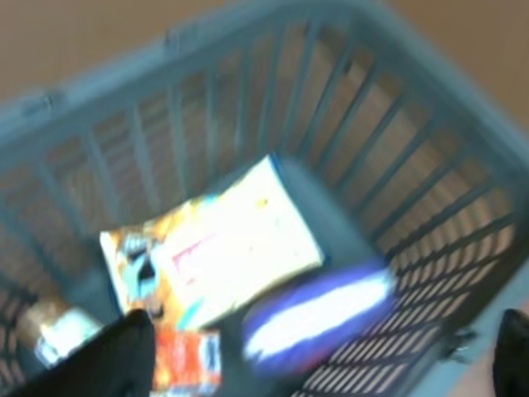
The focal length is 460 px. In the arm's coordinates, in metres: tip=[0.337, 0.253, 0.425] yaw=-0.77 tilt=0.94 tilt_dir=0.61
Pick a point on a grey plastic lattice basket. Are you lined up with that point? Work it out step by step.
Grey plastic lattice basket: pixel (297, 77)
Spot straight below the gripper: (213, 384)
Gap right in the picture ≈ 0.050 m
Gap up in the picture ≈ 0.284 m
Picture right, in the arm's axes = (cos(yaw), sin(yaw)) = (cos(-0.77), sin(-0.77)) = (0.718, -0.696)
Picture up, in the arm's axes = (-sin(yaw), cos(yaw)) = (0.696, 0.718)
Move = gap right · picture right + gap up · picture up = 0.050 · (0.718, -0.696) + 0.284 · (0.696, 0.718) = (0.234, 0.169) m
New position = tip + move = (0.337, 0.253) + (0.234, 0.169) = (0.571, 0.422) m
Distance to move = √(0.234² + 0.169²) = 0.289 m
Lined up (within 0.02 m)? 0.289 ≥ 0.02, so no
